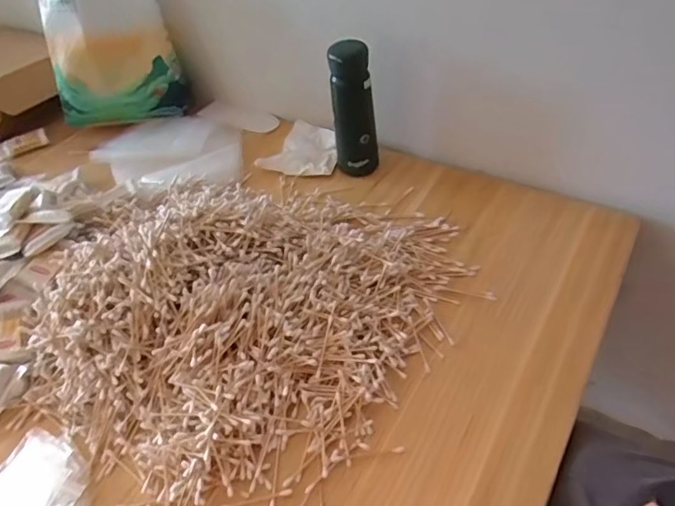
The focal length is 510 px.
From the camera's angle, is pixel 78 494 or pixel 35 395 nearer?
pixel 78 494

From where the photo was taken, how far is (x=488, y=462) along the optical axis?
468mm

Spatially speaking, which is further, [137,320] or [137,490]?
[137,320]

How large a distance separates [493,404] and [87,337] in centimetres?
41.7

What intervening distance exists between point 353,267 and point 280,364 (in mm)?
142

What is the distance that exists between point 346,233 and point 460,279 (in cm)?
14.7

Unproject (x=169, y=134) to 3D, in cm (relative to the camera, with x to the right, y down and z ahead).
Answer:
(-26.8, -18.9, 81.2)

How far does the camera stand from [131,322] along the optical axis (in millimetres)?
533

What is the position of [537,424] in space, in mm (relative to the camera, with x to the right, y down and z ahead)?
(191, 164, 486)

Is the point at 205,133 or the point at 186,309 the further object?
the point at 205,133

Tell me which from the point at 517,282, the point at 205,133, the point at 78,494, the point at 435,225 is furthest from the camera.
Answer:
the point at 205,133

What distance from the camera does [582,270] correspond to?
1.954ft

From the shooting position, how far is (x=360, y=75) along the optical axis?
622 millimetres

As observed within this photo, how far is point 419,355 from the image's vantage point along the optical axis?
546 mm

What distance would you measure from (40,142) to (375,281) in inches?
26.33

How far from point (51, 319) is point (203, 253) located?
171 mm

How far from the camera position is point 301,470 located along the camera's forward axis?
48.4 centimetres

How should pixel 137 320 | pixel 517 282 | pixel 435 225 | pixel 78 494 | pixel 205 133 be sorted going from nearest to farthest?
1. pixel 78 494
2. pixel 137 320
3. pixel 517 282
4. pixel 435 225
5. pixel 205 133

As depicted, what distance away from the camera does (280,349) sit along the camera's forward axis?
21.17 inches

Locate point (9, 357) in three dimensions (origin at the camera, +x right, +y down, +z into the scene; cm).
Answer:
(-36.1, 11.5, 56.3)

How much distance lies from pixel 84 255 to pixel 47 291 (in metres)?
0.054

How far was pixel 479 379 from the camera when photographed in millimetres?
520

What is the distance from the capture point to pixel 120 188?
74.1cm
